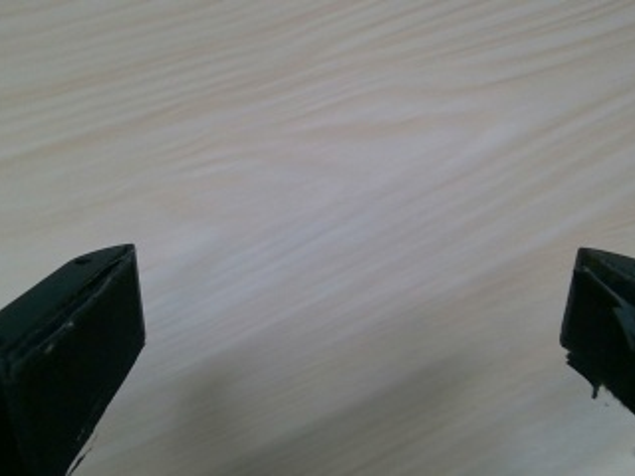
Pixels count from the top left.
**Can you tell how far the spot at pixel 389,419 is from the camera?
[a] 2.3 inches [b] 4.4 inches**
b

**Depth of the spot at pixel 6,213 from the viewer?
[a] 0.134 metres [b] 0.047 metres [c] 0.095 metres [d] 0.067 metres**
a

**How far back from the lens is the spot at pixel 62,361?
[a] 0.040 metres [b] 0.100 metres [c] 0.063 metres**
c

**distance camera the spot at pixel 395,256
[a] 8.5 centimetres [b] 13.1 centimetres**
b

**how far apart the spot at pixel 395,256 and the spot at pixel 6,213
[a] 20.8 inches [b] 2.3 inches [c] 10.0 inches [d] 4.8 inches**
d

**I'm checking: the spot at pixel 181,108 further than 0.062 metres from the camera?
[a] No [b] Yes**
b

